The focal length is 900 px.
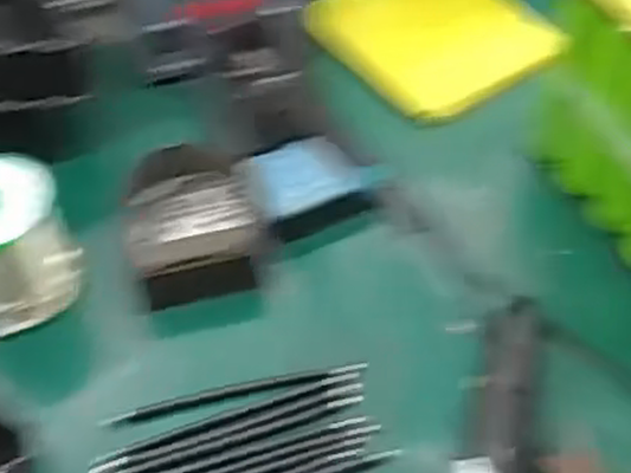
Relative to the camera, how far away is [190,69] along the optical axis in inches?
23.88

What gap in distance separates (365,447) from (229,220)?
0.168 meters

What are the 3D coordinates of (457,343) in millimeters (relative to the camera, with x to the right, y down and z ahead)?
(77, 58, 483)

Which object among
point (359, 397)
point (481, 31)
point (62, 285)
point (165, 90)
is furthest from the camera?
point (481, 31)

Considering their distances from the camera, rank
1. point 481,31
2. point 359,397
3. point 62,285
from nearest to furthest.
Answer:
point 359,397 < point 62,285 < point 481,31

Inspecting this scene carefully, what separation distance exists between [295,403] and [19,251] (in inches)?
6.56

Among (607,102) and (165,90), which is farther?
(165,90)

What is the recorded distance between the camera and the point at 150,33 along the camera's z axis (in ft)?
1.973

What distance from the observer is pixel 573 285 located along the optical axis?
50.4 centimetres

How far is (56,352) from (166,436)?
0.100 metres

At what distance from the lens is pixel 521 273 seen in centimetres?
51.3

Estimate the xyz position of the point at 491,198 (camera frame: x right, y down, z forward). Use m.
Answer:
(0.110, -0.024, 0.550)

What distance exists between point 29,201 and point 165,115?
0.490ft

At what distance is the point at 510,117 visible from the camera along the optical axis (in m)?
0.590

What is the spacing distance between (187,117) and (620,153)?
282 millimetres

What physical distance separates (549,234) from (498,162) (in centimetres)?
6.5

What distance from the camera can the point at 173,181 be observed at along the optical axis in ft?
1.828

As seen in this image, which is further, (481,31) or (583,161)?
(481,31)

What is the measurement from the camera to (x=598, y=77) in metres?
0.487

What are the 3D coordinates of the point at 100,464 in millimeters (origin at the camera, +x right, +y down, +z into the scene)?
(-105, 112, 456)

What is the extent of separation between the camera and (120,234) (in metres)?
0.545

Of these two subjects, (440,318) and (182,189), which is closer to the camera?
(440,318)

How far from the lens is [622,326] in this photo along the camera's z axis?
1.588 feet
